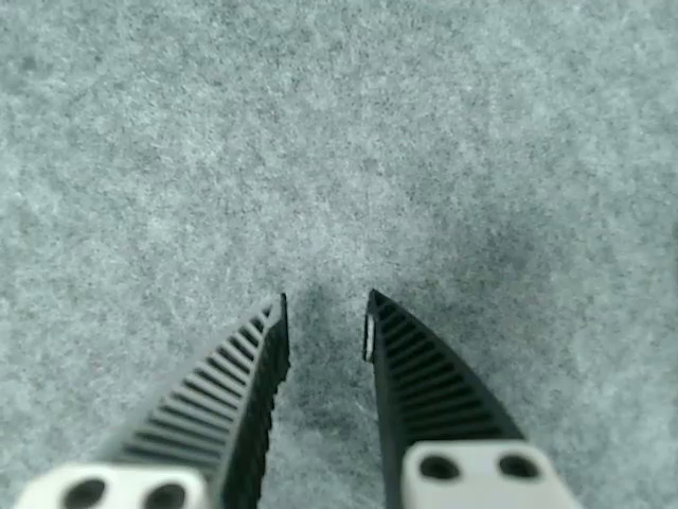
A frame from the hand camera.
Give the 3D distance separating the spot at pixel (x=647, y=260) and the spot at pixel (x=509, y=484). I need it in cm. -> 11.6cm
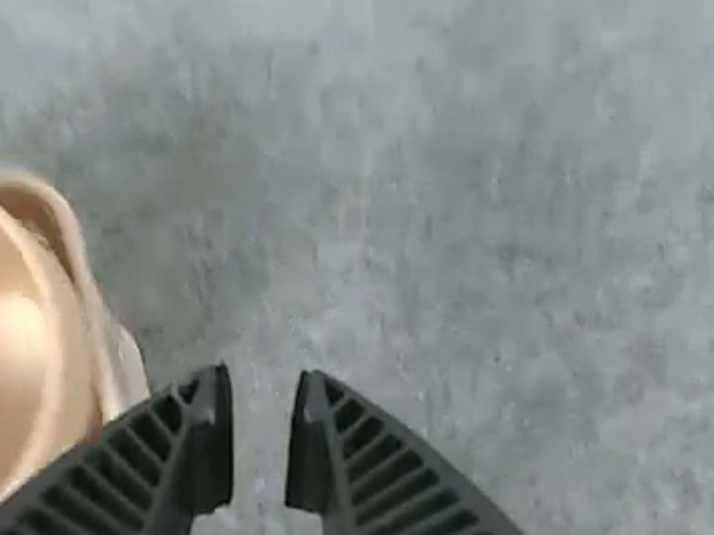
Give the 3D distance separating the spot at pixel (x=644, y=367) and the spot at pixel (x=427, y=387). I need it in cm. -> 8.2cm
